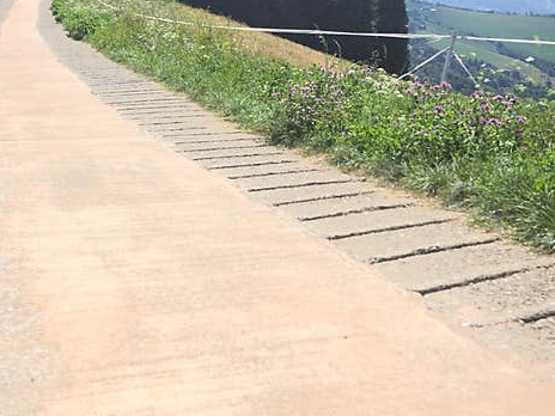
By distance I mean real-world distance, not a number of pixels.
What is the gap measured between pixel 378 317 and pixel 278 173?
115 inches

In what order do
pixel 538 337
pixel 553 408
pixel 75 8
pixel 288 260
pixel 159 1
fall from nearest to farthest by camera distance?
1. pixel 553 408
2. pixel 538 337
3. pixel 288 260
4. pixel 75 8
5. pixel 159 1

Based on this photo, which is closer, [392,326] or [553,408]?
[553,408]

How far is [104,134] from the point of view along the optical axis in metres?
7.78

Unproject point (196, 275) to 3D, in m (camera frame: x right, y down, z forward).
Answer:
(-0.42, 0.35, 4.07)

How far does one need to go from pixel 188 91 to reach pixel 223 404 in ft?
27.0

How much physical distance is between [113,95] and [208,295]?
7205 millimetres

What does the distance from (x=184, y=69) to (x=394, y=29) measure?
225 ft

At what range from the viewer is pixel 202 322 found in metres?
3.50

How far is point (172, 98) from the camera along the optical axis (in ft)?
34.0

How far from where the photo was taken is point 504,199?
498 centimetres

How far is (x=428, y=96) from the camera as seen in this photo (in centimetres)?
721

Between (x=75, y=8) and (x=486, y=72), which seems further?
(x=75, y=8)

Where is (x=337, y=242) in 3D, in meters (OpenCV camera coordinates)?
(0.36, 0.20, 4.65)

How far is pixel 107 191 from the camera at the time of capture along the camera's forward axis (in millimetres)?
5676

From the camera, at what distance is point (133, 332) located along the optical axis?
339 centimetres

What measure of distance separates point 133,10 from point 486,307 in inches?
801

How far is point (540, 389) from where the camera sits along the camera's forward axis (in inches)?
116

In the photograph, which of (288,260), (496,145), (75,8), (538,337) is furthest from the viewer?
(75,8)

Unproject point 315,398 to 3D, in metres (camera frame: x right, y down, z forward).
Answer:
(0.13, 0.68, 2.86)

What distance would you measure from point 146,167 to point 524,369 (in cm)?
402

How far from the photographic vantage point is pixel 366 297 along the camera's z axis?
382 centimetres

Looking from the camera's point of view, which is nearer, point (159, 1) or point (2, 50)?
point (2, 50)
